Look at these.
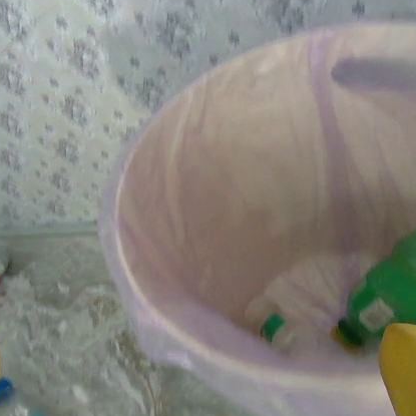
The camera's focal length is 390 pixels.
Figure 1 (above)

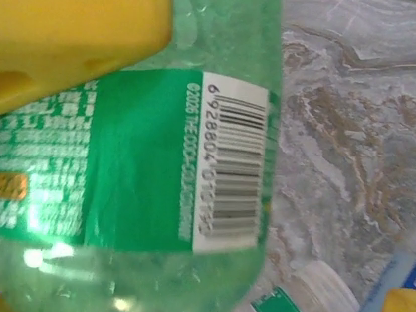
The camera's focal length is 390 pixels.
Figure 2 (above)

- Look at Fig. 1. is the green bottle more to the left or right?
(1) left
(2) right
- (2)
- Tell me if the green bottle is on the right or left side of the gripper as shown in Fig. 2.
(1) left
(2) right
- (1)
